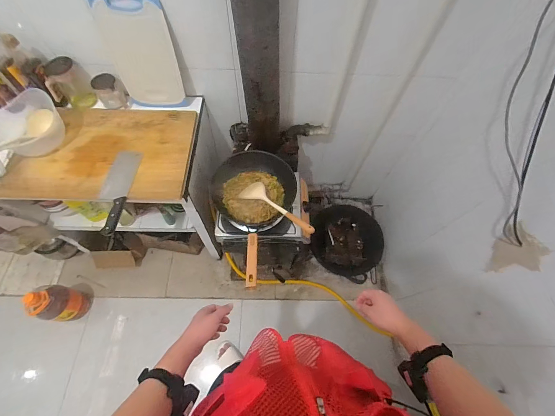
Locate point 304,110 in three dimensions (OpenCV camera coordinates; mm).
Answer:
(111, -395, 1084)

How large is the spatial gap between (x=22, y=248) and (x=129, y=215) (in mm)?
457

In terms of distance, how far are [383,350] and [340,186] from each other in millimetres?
909

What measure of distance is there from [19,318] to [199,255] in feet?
3.46

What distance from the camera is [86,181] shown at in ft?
2.81

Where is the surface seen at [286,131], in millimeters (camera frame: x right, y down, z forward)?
(38, -338, 1173)

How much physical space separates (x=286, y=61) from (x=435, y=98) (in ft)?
2.27

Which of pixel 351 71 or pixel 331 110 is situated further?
pixel 331 110

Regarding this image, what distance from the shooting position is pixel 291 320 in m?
1.45

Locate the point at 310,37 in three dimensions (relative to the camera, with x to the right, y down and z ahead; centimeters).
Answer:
(10.5, -53.5, 83.9)

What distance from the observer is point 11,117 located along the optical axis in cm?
95.7

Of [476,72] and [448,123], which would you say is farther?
[448,123]

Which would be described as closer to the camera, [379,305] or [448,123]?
[379,305]

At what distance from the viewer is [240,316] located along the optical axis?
1434mm

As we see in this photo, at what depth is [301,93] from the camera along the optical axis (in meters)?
1.02

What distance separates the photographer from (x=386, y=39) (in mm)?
823

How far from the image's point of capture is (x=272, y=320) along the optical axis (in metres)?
1.44

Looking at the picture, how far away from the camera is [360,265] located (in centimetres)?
152.3

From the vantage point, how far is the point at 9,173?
853 millimetres

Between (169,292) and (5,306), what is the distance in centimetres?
91.3

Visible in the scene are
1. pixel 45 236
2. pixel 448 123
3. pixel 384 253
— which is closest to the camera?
pixel 448 123

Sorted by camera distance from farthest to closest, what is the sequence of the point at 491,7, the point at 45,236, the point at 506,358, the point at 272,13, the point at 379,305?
the point at 45,236 > the point at 491,7 > the point at 506,358 > the point at 272,13 > the point at 379,305

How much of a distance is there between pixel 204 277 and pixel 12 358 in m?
1.11
